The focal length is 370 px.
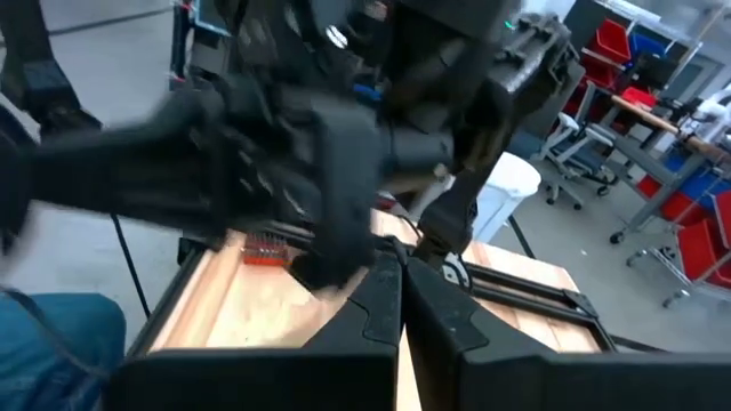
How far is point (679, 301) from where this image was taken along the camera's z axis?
8.809ft

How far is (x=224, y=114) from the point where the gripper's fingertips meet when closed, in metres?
0.084

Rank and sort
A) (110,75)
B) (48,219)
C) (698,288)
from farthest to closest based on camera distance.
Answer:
(698,288)
(110,75)
(48,219)

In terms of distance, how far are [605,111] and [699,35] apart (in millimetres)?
1664

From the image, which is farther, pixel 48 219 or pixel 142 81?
pixel 142 81

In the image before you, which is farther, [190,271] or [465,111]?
[190,271]

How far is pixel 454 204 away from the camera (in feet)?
1.862

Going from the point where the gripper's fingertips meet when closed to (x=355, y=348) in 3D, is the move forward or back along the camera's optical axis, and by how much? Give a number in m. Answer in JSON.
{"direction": "back", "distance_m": 0.052}

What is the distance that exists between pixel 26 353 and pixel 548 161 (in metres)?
3.989

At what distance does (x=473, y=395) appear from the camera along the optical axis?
55 mm

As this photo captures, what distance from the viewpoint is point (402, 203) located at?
0.835ft

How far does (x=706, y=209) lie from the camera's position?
263.9 centimetres

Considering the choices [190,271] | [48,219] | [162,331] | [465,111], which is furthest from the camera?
[48,219]

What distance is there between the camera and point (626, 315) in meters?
2.301

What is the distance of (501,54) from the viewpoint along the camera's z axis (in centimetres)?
31.5

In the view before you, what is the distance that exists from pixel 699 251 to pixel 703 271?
14.7cm

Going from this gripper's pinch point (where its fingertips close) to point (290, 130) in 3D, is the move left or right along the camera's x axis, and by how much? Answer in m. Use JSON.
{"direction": "left", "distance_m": 0.037}

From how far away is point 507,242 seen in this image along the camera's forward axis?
8.303 feet

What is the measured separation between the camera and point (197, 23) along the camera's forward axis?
78.90 inches

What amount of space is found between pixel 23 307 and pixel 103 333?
99 mm

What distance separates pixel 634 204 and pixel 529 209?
1612 millimetres

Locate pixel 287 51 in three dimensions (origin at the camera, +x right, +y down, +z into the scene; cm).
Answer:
(-3.3, -6.4, 15.3)

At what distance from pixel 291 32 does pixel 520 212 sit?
3.108 m

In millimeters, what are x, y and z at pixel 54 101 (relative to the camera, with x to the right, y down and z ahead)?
(-409, -139, 478)

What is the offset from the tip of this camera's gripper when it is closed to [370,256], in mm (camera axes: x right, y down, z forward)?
(-10, -4, 2)

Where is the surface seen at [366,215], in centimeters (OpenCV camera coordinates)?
(0.0, 0.2, 10.7)
